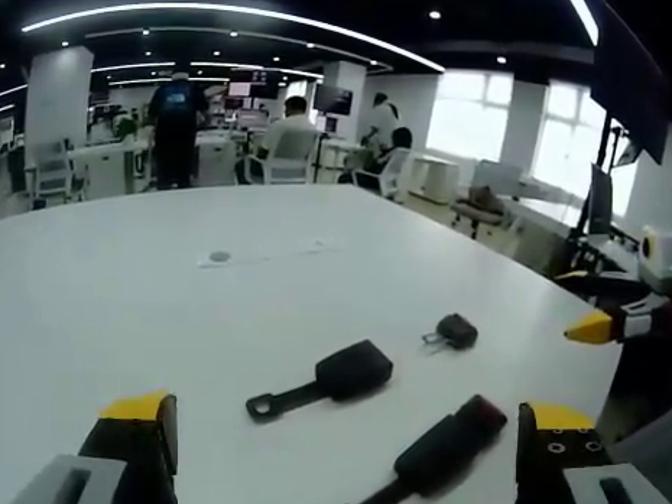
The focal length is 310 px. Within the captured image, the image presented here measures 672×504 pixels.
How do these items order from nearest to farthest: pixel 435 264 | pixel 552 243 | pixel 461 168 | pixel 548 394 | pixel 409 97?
pixel 548 394 < pixel 435 264 < pixel 552 243 < pixel 461 168 < pixel 409 97

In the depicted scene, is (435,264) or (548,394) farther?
(435,264)

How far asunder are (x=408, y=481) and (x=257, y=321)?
0.276m

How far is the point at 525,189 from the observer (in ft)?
9.950

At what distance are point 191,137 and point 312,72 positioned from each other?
4.429 m

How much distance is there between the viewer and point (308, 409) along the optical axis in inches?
10.78

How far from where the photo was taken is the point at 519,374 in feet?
1.107

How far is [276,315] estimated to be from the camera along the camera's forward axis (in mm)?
415

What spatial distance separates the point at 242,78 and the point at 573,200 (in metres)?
4.122

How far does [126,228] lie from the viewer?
63.3cm

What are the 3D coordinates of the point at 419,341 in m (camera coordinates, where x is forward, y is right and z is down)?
(0.395, 0.114, 0.121)

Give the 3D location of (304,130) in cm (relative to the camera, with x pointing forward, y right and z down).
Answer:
(261.6, -28.9, -109.5)

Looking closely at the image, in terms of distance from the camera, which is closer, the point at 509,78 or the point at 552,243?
the point at 552,243

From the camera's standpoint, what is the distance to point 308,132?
2.649 meters

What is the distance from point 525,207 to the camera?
5.469 feet

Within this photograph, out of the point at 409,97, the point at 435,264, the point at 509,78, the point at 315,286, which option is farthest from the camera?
the point at 409,97

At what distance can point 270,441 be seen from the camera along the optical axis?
233mm

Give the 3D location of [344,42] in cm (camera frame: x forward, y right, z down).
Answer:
(464.2, 13.1, -380.2)

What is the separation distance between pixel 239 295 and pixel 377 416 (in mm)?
274

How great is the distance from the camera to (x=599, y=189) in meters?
0.691

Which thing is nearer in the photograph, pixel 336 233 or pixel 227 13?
pixel 336 233

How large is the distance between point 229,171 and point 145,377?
3228 millimetres

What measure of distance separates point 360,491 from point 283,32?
5847 millimetres
